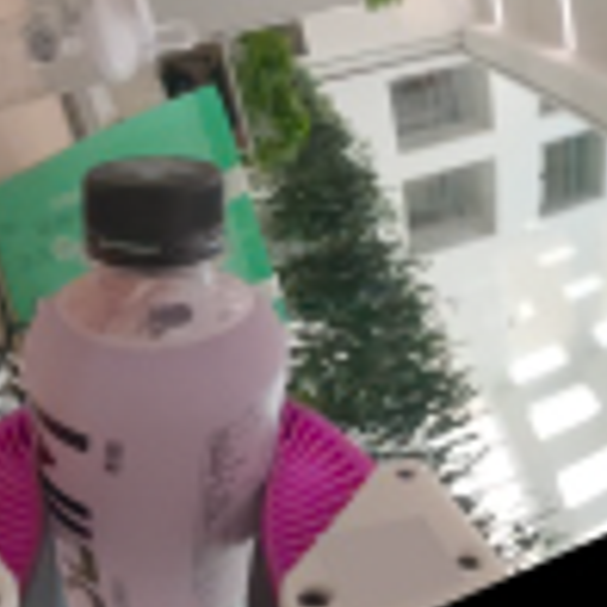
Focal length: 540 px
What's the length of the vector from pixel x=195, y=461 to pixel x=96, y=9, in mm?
377 mm
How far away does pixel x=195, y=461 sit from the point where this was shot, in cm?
10 cm
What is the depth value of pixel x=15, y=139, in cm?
53 cm
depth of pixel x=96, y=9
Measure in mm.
344 mm
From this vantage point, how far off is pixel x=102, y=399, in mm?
88 mm
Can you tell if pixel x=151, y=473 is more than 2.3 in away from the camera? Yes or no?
yes
